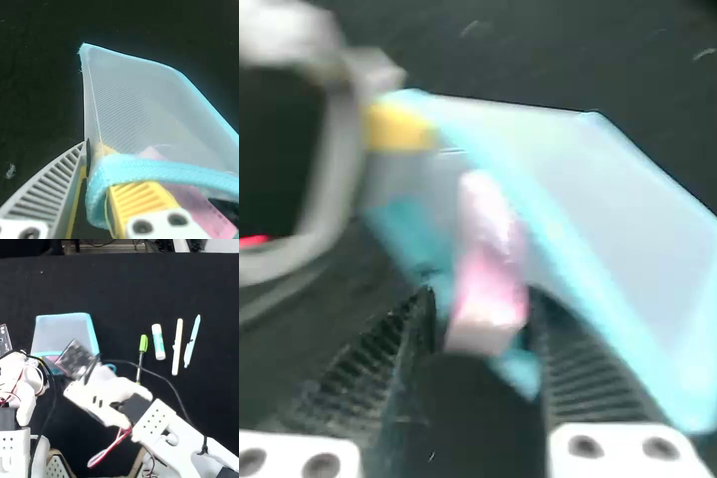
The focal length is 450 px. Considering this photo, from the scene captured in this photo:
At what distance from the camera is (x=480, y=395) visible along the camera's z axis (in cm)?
22.9

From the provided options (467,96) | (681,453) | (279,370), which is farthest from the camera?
(467,96)

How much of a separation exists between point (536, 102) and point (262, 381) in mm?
254

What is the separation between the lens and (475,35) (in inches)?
14.37

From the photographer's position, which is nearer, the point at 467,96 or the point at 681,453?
the point at 681,453

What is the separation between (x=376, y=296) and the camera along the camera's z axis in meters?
0.248

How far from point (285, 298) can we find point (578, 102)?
24.5 centimetres

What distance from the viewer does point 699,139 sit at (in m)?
0.337

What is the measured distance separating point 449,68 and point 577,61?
104 mm

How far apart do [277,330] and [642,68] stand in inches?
13.04

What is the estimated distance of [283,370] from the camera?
8.86 inches

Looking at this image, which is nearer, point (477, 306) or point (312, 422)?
point (312, 422)

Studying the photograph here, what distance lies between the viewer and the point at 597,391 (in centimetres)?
9.2

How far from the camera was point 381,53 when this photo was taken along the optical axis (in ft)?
1.126

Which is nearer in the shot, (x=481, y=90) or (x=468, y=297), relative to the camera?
(x=468, y=297)

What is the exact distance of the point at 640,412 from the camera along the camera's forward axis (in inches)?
3.37

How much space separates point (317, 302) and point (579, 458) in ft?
0.640

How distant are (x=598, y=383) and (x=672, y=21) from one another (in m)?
0.418

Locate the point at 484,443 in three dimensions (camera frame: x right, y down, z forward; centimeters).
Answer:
(0.3, 9.9, 22.1)

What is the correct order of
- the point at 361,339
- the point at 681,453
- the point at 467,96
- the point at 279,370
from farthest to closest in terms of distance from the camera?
the point at 467,96 > the point at 279,370 > the point at 361,339 > the point at 681,453

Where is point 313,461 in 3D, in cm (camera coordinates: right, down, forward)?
(-2.7, 3.6, 7.4)

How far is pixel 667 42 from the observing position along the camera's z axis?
39.2 centimetres

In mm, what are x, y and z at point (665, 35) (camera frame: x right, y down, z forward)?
(165, -179, 397)
